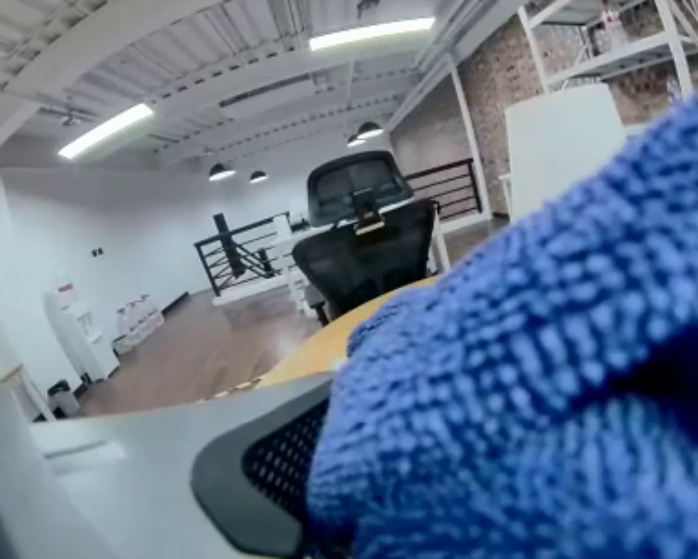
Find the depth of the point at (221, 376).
around 207.9 cm

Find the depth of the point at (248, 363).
around 214.1 cm

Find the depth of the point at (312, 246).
around 84.8 cm

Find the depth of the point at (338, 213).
around 78.5 cm

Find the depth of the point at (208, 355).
around 247.1 cm

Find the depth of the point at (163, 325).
around 384.8 cm

